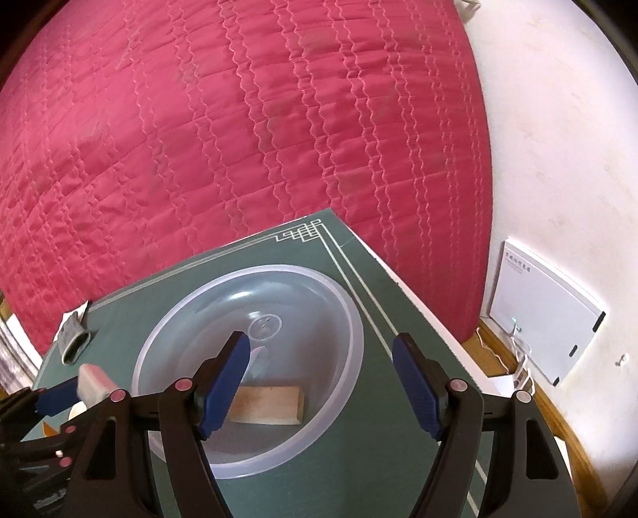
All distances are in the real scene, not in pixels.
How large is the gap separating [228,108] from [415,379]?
45.9 centimetres

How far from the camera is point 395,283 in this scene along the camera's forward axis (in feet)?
0.834

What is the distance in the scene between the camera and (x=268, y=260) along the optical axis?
0.360m

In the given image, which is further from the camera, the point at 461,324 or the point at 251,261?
the point at 461,324

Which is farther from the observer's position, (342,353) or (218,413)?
(342,353)

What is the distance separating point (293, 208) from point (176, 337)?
320 mm

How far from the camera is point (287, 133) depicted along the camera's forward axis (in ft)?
1.287

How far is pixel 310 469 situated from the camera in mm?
121

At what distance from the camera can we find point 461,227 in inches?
22.41

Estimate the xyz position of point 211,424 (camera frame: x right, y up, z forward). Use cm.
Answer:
(-3.5, -5.1, 6.3)

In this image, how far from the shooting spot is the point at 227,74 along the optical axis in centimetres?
30.8

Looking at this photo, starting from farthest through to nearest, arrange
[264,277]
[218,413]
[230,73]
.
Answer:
[230,73]
[264,277]
[218,413]

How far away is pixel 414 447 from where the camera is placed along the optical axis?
118 mm

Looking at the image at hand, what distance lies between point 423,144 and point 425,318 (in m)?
0.418

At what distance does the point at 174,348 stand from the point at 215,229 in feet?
0.903

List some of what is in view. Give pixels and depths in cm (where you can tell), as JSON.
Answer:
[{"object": "block", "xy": [271, 405], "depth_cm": 15.6}, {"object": "white panel", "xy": [546, 311]}, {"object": "red quilted bed", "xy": [239, 139], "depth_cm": 37.7}, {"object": "adapter", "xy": [94, 383]}, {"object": "bowl", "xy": [351, 311], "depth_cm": 19.1}]

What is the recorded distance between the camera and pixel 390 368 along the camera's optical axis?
175 mm

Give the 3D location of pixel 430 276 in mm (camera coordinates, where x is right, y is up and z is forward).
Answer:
(300, -19, 615)
